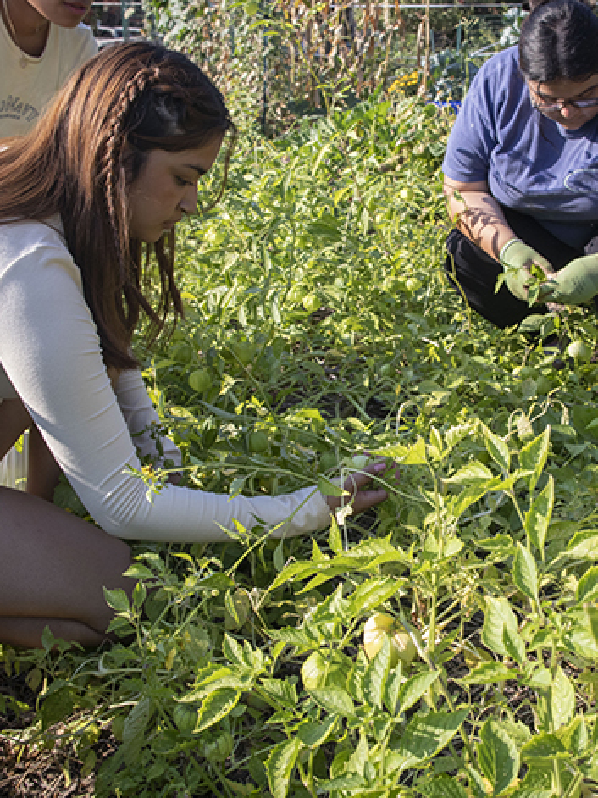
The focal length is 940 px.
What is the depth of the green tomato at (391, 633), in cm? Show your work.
Edges: (362, 638), (416, 638)
Physical size: about 7.3 cm
Apparent size = 416 - 362 = 54 px
Depth = focal length * physical size / apparent size = 940 * 7.3 / 54 = 127.1 cm
